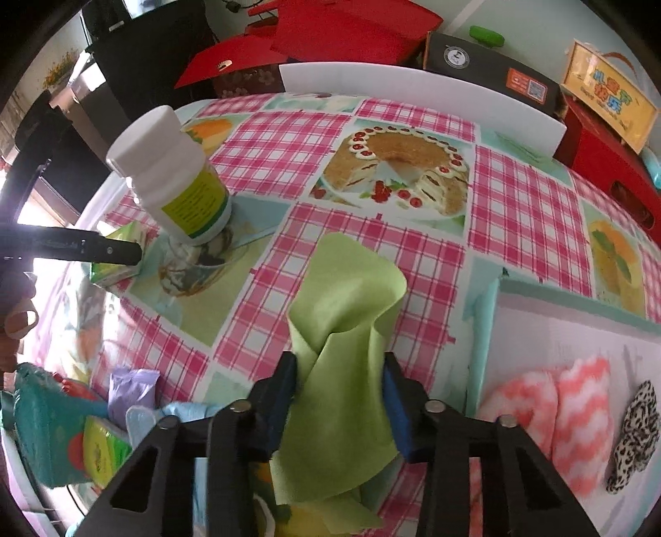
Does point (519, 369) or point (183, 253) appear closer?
point (519, 369)

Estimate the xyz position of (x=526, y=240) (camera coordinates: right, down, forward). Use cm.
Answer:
(14.0, -3.7, 14.4)

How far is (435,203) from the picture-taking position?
0.533ft

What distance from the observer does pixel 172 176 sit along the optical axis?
0.116m

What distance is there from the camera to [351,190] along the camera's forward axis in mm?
175

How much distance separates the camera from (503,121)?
206 mm

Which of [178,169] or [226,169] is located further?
[226,169]

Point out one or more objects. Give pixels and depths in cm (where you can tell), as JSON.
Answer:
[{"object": "leopard-print scrunchie", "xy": [636, 434]}, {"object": "light green cloth", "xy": [347, 310], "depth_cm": 12.3}, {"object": "teal box", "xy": [46, 434]}, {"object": "white tray", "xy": [578, 314]}, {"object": "purple pack", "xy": [132, 388], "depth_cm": 12.1}]

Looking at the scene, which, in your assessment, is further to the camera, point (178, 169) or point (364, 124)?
point (364, 124)

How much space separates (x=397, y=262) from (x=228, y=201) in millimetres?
129

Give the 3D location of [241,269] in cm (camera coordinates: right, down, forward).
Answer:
(-6.3, -1.5, 16.1)

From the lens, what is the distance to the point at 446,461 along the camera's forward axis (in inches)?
2.03

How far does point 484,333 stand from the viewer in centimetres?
10.0

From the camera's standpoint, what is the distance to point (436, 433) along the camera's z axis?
6.7 centimetres

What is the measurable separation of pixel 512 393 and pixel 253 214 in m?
0.202

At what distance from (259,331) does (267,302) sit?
1.8 centimetres

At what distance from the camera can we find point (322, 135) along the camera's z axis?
8.05 inches

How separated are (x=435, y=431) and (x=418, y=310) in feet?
0.258
